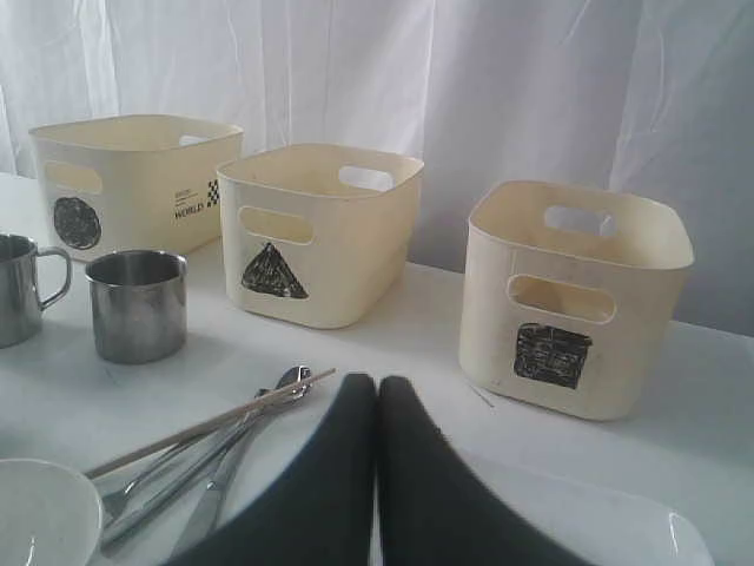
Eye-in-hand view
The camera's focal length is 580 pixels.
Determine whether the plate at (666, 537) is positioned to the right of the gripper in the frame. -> yes
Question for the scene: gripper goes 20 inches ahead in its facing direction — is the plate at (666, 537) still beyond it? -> no
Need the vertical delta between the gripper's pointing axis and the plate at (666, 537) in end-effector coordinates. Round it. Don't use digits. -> nine inches down
